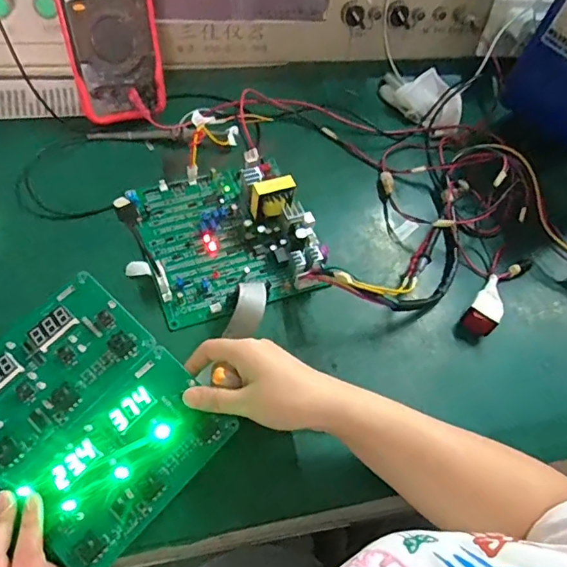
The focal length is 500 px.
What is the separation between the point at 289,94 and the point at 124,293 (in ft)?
1.158

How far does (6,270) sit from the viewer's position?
1.611ft

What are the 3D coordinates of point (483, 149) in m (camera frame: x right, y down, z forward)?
(0.224, -0.149, 0.573)

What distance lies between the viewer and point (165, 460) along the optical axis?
395mm

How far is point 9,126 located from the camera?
0.573 meters

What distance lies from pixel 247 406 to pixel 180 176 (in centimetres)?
29.6

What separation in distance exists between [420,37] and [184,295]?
0.460 meters

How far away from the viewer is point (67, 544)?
0.366 metres

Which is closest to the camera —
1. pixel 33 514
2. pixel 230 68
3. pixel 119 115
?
pixel 33 514

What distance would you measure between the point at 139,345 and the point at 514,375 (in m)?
0.373

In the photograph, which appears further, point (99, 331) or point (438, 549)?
point (99, 331)

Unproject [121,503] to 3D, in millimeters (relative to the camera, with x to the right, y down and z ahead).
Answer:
(-128, 174, 381)

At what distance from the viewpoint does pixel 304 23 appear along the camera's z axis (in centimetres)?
62.8

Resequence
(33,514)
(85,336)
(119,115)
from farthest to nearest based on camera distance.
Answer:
(119,115), (85,336), (33,514)

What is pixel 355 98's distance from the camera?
676 mm

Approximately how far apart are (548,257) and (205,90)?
46.0 cm

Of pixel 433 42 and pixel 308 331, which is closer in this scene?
pixel 308 331

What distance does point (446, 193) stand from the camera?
592 mm

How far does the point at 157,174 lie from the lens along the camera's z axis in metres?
0.565

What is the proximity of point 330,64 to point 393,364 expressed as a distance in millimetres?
411

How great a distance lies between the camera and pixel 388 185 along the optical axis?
58.6cm

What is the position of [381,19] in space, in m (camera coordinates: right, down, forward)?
(0.119, -0.323, 0.633)

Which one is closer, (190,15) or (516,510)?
(516,510)
